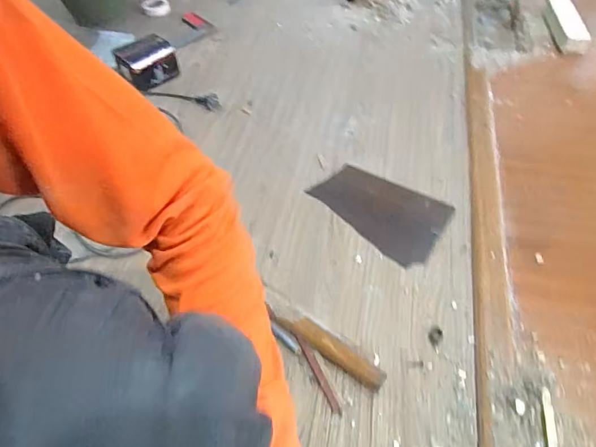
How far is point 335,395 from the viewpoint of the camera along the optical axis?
0.600 m

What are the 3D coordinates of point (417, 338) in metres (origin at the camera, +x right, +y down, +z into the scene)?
(0.173, 0.166, 0.650)

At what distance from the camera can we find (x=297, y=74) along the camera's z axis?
1179mm

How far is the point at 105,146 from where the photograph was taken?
0.270m

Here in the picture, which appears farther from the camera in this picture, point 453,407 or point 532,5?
point 532,5

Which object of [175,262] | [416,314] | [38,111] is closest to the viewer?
[38,111]

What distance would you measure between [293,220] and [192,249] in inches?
18.59

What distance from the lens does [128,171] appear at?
0.946 ft

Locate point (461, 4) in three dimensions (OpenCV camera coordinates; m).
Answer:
(0.464, -0.621, 1.279)

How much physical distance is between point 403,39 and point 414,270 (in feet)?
2.459

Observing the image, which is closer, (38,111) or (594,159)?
(38,111)

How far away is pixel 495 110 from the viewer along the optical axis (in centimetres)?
97.7

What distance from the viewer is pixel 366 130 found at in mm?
951

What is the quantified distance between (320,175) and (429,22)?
0.659 m

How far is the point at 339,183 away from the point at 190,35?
73.1 centimetres

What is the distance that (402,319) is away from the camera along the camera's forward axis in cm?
67.1

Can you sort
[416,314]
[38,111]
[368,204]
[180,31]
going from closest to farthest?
[38,111], [416,314], [368,204], [180,31]

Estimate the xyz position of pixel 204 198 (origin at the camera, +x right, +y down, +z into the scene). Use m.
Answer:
(-0.070, -0.018, 0.334)

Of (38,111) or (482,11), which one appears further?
(482,11)

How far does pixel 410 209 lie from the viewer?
0.811m

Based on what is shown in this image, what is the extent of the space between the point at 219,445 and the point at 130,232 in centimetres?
18.7

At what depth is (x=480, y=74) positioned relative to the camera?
1.069m

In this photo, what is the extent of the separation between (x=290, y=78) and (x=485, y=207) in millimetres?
620
